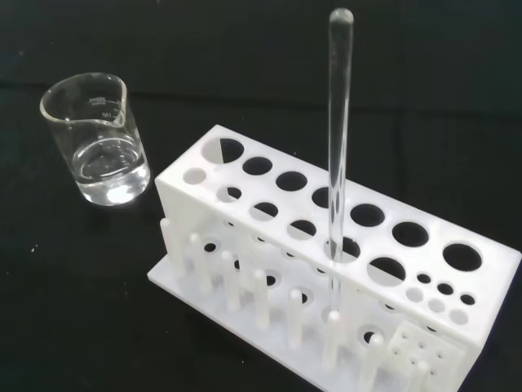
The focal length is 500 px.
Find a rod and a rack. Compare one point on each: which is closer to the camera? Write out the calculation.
Rod: pixel (338, 147), depth ≈ 21.4 cm
Rack: pixel (269, 236), depth ≈ 30.7 cm
Comparison: 21.4 < 30.7
Closer to the camera: rod
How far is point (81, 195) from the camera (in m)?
0.462
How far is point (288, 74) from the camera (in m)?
0.580
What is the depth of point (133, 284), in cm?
39.3
